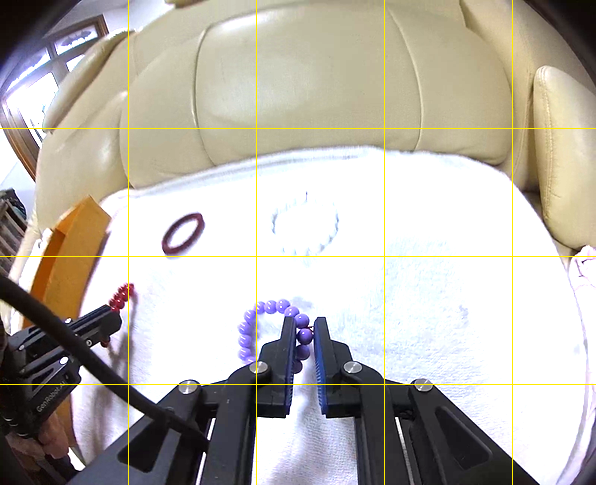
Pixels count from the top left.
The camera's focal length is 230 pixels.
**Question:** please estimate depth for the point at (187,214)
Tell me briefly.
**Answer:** Estimated at 22.3 centimeters.

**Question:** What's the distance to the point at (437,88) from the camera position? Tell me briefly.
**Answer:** 18.2 centimeters.

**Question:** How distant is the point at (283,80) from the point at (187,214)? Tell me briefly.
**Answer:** Around 19.0 centimeters.

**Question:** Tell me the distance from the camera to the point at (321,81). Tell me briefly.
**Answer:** Around 19.9 centimeters.

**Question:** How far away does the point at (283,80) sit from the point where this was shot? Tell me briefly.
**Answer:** I'd say 20.2 centimeters.

